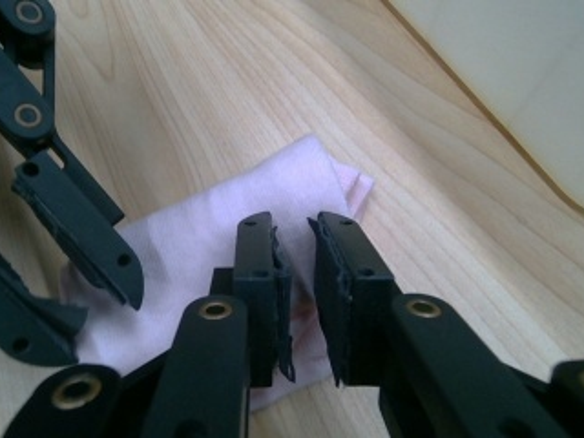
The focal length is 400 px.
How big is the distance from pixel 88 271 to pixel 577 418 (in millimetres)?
94

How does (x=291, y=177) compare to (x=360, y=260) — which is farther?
(x=291, y=177)

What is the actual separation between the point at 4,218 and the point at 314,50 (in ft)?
0.48

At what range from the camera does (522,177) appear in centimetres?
15.8

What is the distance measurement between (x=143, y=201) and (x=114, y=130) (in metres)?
0.04

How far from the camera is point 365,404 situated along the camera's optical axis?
11.2cm

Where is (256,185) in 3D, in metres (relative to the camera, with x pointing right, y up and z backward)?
(-0.009, 0.009, -0.100)

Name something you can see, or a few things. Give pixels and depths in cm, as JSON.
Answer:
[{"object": "folded pale pink cloth", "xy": [239, 207], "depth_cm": 9.9}, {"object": "white box", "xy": [548, 90], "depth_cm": 14.3}]

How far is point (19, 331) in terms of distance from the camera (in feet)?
0.25

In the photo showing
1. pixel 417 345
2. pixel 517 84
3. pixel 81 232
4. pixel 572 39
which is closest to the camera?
pixel 417 345

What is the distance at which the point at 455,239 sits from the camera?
5.57 inches

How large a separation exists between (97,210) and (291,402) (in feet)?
0.24

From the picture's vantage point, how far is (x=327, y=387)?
11.3 cm

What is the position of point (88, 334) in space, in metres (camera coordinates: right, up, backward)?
(-0.057, -0.032, -0.106)

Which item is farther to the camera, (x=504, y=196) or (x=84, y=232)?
(x=504, y=196)

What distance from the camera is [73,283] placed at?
11.2 centimetres

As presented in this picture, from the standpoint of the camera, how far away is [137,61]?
17.3cm

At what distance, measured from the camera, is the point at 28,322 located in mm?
77
